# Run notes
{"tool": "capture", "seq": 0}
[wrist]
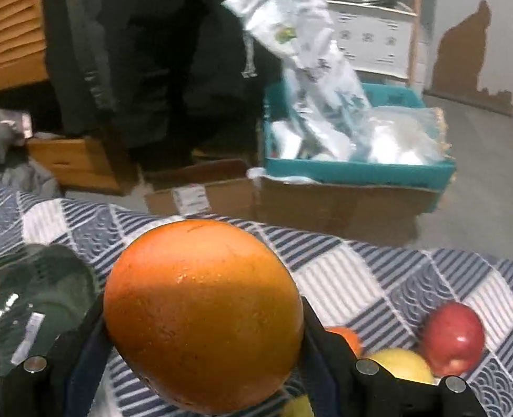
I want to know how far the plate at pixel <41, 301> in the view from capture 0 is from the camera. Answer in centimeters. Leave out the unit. 33.3
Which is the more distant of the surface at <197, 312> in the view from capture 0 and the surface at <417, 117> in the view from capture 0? surface at <417, 117> in the view from capture 0
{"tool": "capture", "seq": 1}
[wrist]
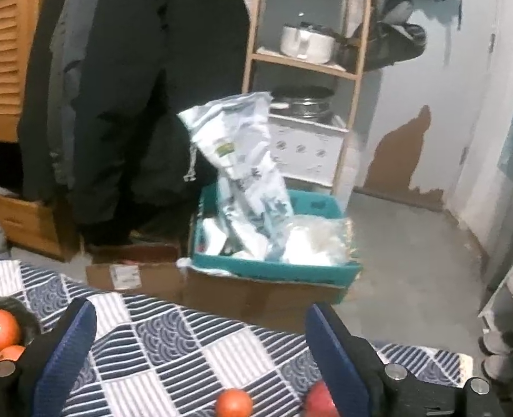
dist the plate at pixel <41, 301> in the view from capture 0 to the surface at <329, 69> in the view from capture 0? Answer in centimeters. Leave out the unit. 62.9
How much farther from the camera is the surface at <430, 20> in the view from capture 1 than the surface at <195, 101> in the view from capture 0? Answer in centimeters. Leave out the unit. 62.3
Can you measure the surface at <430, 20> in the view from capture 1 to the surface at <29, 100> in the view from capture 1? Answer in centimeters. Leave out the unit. 173.8
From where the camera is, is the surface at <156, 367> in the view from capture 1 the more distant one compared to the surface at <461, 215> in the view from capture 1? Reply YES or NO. NO.
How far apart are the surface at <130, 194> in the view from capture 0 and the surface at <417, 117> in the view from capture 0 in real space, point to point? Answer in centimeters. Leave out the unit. 83.8
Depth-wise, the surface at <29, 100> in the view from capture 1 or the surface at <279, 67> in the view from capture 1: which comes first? surface at <29, 100> in the view from capture 1
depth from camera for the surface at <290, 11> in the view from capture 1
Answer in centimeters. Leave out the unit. 93.9
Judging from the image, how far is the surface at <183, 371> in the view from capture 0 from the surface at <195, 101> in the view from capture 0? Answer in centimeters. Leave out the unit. 64.9
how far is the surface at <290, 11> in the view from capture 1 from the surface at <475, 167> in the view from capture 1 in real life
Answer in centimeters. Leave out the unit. 137.0
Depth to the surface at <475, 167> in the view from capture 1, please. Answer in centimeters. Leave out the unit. 156.5
